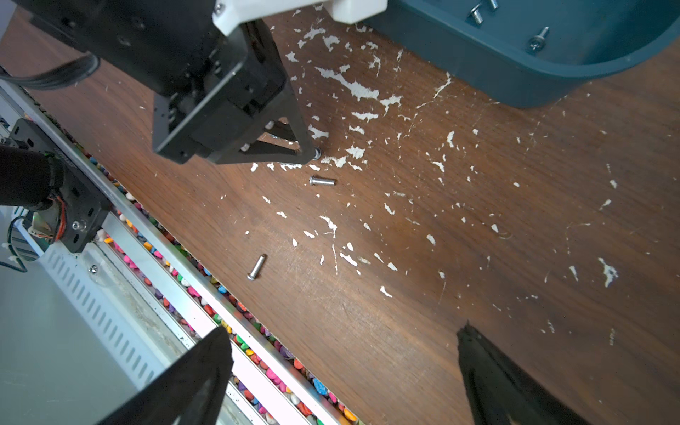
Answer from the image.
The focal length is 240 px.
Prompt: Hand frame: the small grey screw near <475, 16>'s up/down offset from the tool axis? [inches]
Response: 5.1 up

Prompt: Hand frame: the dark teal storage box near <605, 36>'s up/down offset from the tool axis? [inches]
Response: 4.5 up

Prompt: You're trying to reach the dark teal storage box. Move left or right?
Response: right

